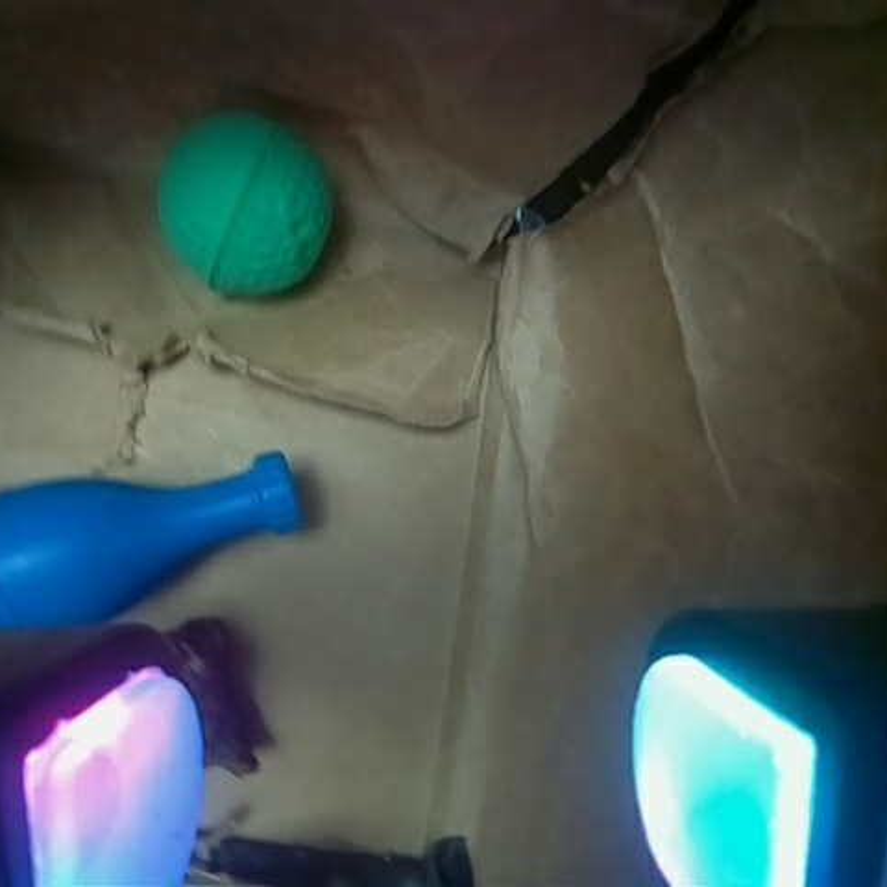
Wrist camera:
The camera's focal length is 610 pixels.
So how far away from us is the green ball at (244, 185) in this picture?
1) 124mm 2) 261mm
1
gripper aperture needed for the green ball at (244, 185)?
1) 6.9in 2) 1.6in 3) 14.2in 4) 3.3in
2
